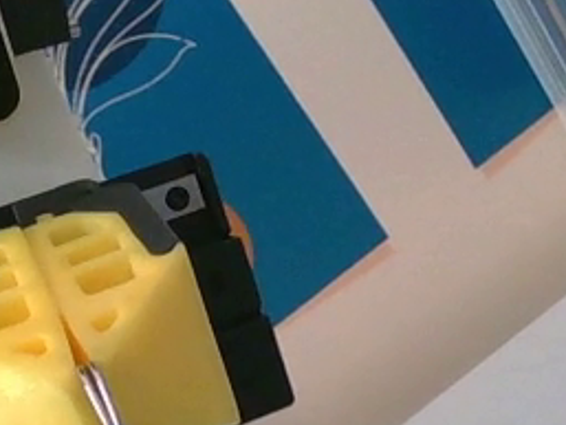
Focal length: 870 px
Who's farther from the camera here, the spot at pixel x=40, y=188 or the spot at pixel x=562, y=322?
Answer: spot at pixel x=562, y=322
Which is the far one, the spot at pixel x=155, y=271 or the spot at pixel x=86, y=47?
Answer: spot at pixel x=86, y=47
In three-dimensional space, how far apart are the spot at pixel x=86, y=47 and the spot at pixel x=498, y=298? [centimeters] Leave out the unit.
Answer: 47.2
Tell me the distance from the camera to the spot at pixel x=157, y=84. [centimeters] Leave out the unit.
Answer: 77.7
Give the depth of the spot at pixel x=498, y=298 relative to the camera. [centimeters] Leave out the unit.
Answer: 90.1
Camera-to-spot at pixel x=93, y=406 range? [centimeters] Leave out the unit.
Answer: 12.2
